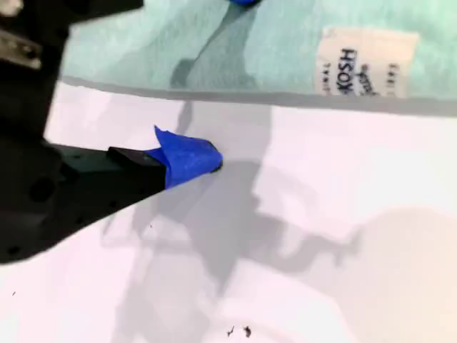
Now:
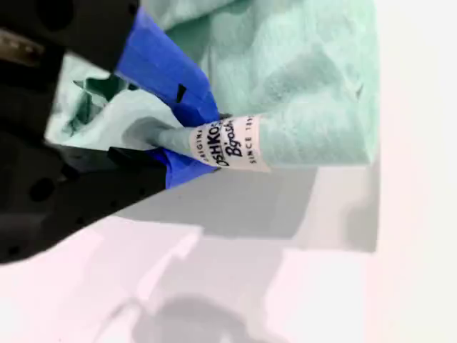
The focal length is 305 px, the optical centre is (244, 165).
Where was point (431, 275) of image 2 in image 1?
out of view
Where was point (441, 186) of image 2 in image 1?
out of view
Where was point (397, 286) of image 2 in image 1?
out of view
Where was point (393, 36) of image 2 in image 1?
out of view
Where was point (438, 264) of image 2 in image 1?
out of view
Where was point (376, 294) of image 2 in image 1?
out of view
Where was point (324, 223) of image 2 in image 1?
out of view
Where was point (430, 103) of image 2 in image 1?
out of view
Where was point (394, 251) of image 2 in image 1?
out of view
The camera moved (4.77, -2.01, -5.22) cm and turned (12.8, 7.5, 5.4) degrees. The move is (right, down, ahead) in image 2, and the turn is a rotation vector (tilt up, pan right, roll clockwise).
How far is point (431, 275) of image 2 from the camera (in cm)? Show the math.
Match in image 1: out of view, so can't triangulate
Depth by eye: about 11.7 cm
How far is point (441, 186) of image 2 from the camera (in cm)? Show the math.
Match in image 1: out of view, so can't triangulate
Depth by eye: about 12.4 cm
